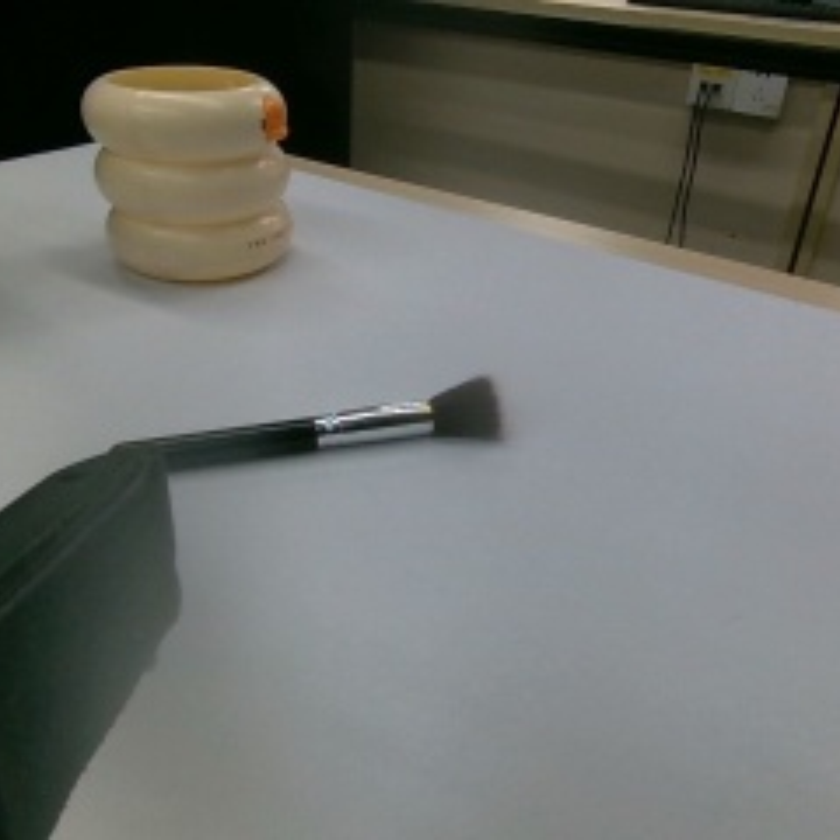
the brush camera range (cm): 28.9
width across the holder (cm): 9.8
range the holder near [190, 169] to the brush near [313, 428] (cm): 18.0
